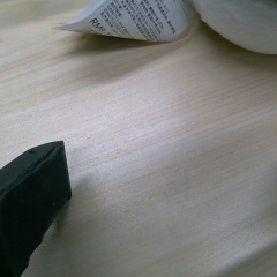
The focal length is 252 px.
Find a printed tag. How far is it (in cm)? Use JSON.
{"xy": [134, 17], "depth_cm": 10.8}
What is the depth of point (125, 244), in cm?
8.9
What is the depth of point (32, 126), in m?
0.111
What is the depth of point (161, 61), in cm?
12.6
